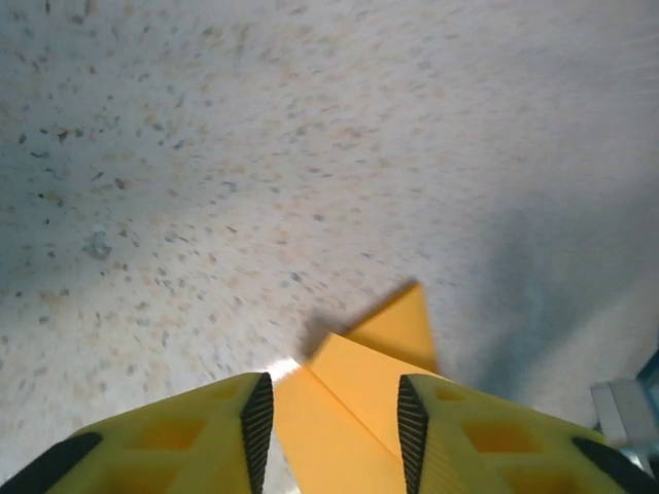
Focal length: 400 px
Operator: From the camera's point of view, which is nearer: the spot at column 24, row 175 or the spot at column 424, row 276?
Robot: The spot at column 24, row 175.
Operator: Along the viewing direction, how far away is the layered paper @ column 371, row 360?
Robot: 19.1 centimeters.
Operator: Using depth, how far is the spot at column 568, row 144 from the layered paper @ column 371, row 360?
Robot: 24.4 centimeters.
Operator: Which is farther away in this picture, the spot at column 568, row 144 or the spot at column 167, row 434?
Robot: The spot at column 568, row 144.
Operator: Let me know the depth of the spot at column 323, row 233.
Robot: 17.0 centimeters.
